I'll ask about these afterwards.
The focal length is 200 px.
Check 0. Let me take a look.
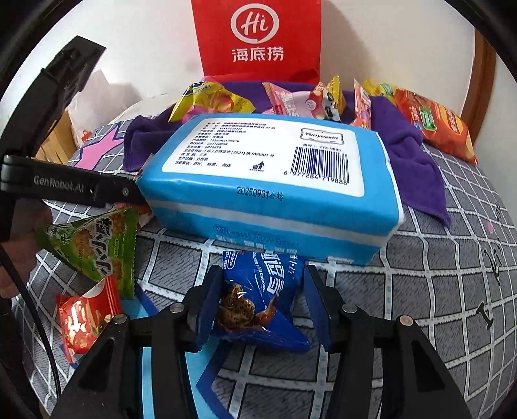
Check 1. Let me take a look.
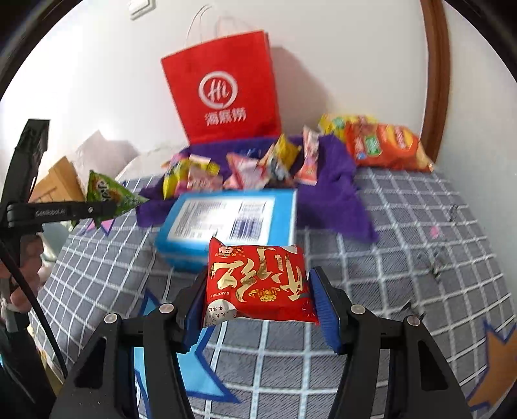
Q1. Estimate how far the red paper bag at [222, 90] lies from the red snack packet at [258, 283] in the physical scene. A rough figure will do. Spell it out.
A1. Forty centimetres.

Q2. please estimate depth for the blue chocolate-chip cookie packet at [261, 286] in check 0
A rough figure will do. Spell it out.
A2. Ten centimetres.

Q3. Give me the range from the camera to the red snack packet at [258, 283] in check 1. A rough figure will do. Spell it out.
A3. Nine centimetres.

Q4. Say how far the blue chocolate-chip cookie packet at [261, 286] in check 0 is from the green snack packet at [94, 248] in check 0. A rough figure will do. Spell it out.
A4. Twelve centimetres.

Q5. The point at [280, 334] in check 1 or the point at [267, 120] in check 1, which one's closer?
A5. The point at [280, 334] in check 1.

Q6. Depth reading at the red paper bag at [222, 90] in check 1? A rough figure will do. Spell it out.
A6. Thirty-four centimetres.

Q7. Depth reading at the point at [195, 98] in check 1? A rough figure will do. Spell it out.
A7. Thirty-six centimetres.

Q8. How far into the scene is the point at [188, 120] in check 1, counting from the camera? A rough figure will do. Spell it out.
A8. Forty centimetres.

